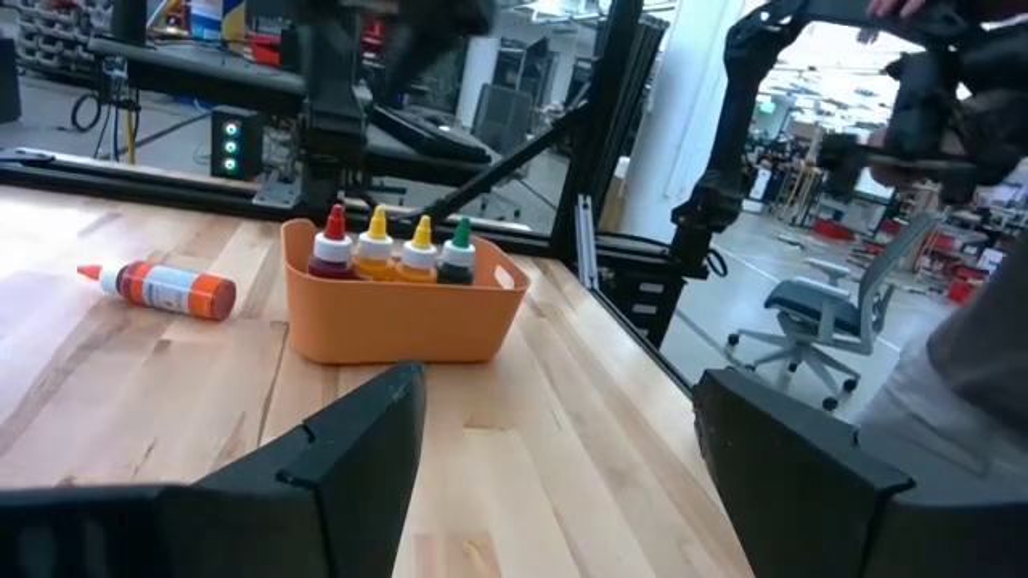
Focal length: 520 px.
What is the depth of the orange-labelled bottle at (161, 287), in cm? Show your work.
Real size ≈ 13.6 cm
Edge pixels: (77, 270), (233, 302)
Size in pixels = √((233 - 77)² + (302 - 270)²) = 159 px
Distance from the camera = focal length × real size / size in pixels = 520 × 13.6 / 159 = 44.5 cm
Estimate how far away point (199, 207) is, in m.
0.677
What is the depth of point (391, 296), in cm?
41.1
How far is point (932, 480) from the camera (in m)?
0.061
